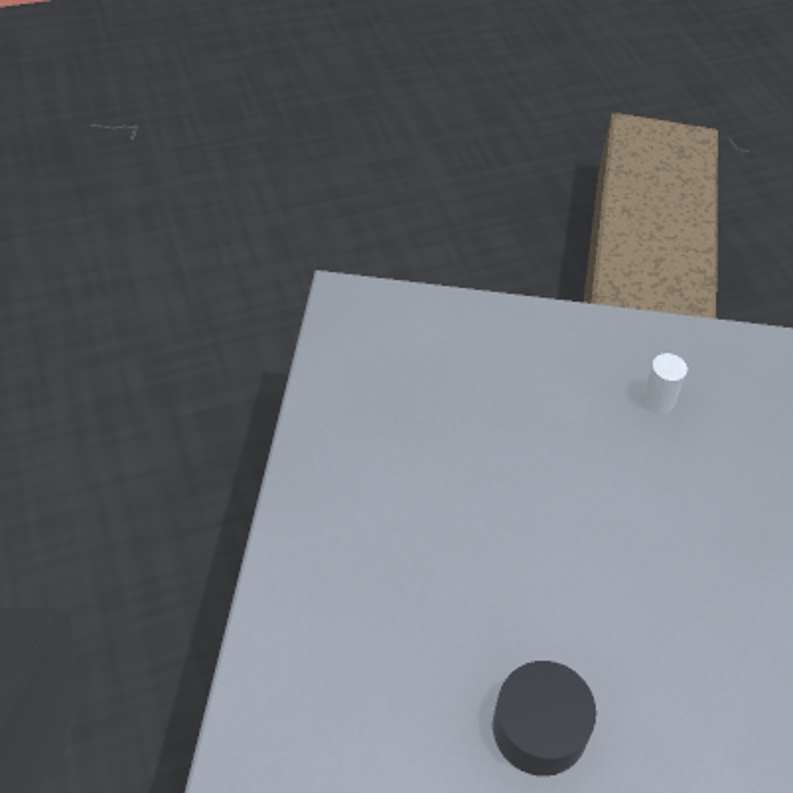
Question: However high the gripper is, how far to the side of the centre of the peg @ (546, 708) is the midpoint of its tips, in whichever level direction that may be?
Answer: 6 mm

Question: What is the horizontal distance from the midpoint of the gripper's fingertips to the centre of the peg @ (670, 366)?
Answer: 62 mm

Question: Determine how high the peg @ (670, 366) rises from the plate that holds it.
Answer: 8 mm

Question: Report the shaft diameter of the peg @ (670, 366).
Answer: 5 mm

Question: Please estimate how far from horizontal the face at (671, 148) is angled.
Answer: 0°

